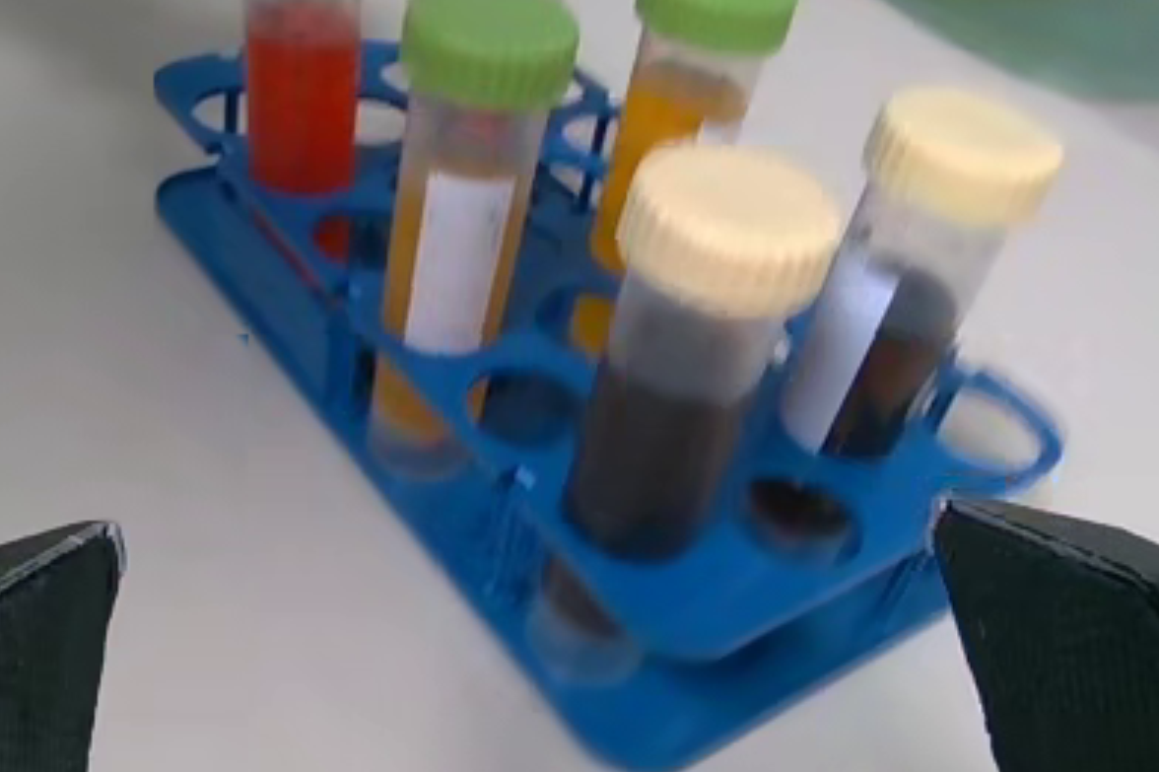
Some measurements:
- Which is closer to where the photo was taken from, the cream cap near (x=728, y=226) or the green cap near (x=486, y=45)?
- Between the cream cap near (x=728, y=226) and the green cap near (x=486, y=45), the one more in the foreground is the cream cap.
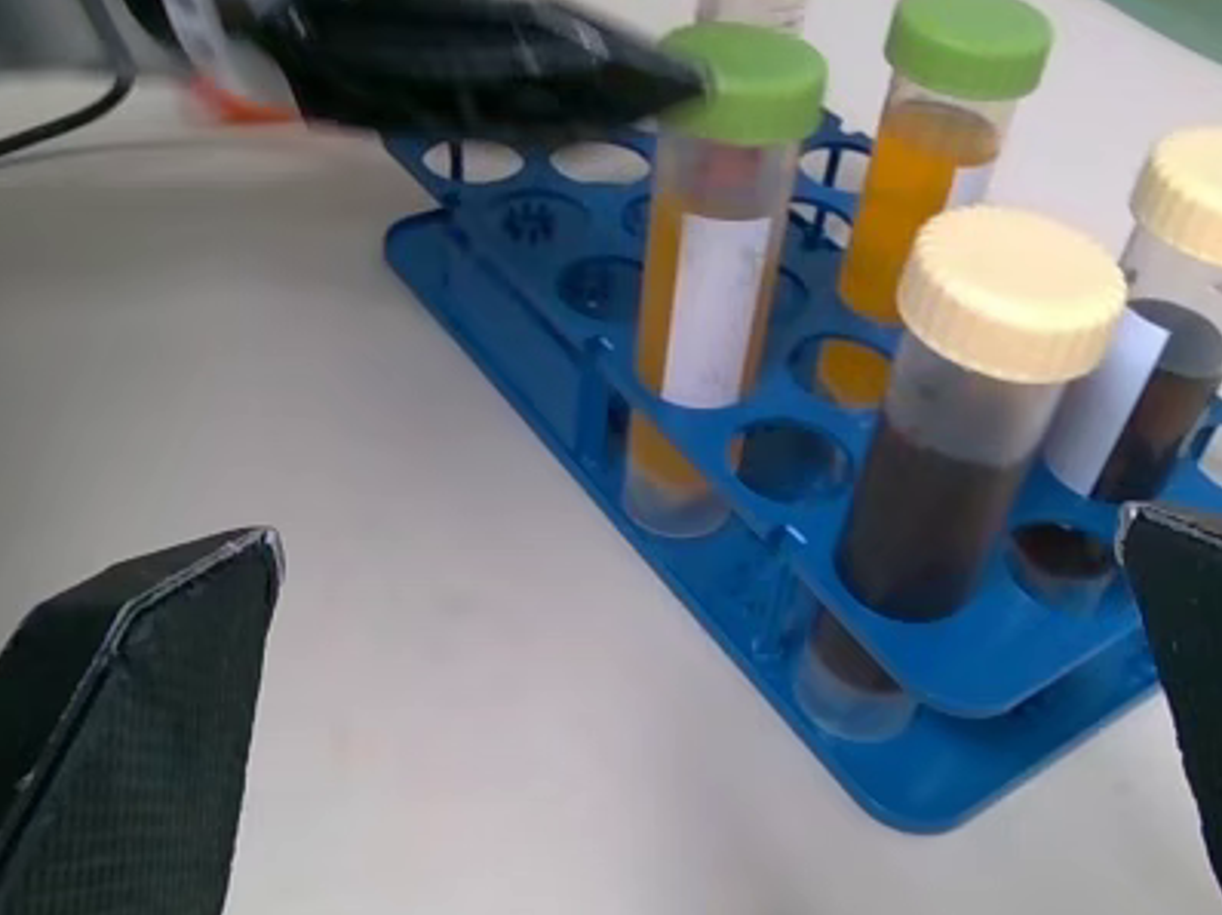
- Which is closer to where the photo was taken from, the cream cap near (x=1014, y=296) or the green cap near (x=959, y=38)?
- Between the cream cap near (x=1014, y=296) and the green cap near (x=959, y=38), the one more in the foreground is the cream cap.
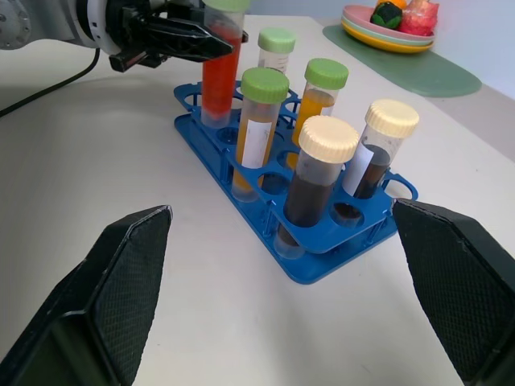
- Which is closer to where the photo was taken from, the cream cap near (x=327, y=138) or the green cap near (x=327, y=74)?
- Between the cream cap near (x=327, y=138) and the green cap near (x=327, y=74), the one more in the foreground is the cream cap.
